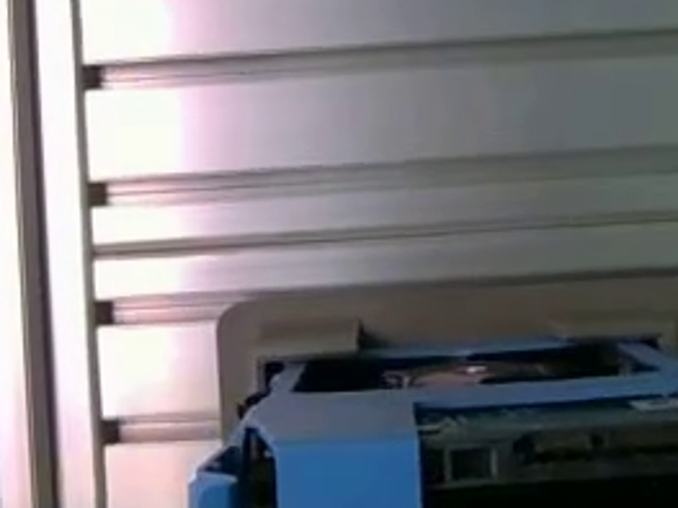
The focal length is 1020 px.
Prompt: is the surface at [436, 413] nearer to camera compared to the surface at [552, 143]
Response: yes

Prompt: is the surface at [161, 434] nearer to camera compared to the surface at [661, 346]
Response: no

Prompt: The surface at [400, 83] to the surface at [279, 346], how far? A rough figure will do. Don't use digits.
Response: ten centimetres

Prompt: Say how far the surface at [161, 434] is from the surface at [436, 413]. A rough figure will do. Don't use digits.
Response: sixteen centimetres

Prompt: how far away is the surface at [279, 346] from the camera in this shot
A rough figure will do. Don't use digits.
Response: thirty-one centimetres

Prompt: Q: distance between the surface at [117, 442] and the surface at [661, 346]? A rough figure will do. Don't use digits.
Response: eighteen centimetres

